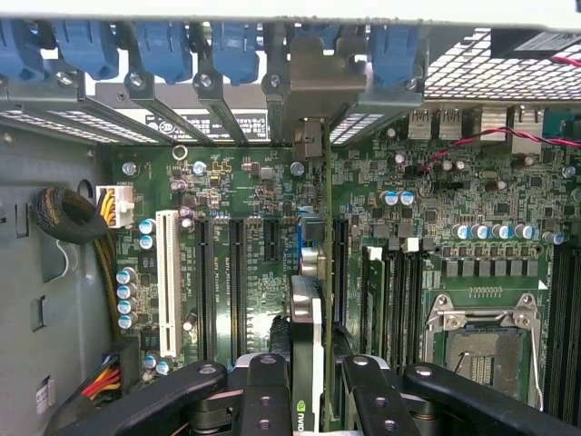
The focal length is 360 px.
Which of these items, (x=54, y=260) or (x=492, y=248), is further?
(x=492, y=248)

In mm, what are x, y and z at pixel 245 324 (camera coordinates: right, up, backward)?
(-27, -64, -222)

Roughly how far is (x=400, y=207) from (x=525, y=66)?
10.3 centimetres

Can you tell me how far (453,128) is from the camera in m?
0.20

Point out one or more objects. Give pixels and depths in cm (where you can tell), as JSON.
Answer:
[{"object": "green motherboard", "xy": [244, 272], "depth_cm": 22.0}, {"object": "silver-framed cpu socket", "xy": [480, 335], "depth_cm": 22.8}, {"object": "gpu", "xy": [305, 309]}]

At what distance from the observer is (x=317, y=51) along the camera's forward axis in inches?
3.95

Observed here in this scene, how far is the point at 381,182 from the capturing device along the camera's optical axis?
8.60 inches

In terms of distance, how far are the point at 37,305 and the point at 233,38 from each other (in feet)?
0.48

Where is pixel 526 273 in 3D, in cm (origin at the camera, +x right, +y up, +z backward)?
(15.1, -3.3, -22.5)

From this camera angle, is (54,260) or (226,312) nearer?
(54,260)

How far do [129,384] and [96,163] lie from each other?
0.13 metres

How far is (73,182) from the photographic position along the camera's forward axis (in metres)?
0.18

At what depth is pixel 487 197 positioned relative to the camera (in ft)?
0.73

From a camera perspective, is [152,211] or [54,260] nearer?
[54,260]

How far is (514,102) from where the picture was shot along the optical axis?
18.3 centimetres

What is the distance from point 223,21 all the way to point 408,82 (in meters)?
0.06

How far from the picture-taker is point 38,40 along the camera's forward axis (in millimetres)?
96

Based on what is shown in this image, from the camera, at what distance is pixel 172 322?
0.21 meters
